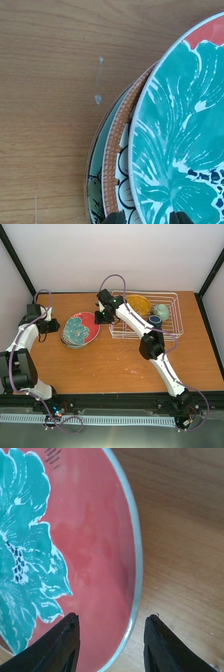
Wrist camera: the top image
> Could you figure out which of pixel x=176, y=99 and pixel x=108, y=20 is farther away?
Pixel x=108, y=20 is further.
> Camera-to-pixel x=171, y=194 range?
That's 18.1 cm.
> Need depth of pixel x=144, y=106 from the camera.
Roughly 17.9 cm from the viewpoint.
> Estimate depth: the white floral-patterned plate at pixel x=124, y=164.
Depth: 17.4 cm.
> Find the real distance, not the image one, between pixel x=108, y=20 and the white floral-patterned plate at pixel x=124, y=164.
Close to 13.2 cm.
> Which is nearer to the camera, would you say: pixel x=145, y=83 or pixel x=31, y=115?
Pixel x=145, y=83 is the nearer one.
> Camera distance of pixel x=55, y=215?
Its depth is about 20.0 cm.
